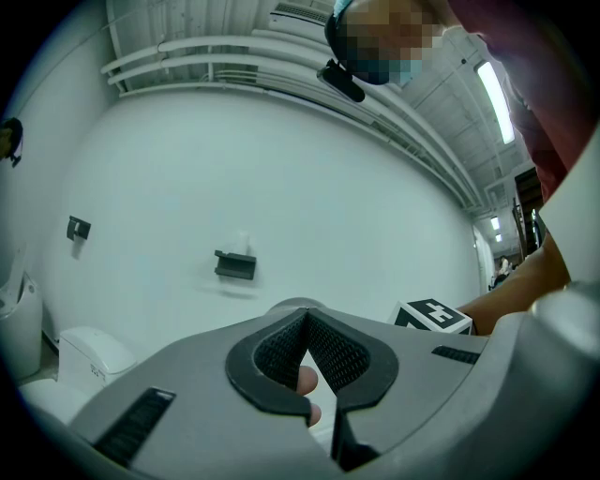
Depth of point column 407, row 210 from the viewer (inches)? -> Close to 44.6 inches.
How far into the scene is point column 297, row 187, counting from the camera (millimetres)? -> Approximately 796 millimetres.
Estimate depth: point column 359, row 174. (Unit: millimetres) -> The camera is 1020 millimetres from point column 359, row 174.
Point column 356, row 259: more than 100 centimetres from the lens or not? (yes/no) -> no
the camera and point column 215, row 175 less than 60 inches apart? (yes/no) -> yes
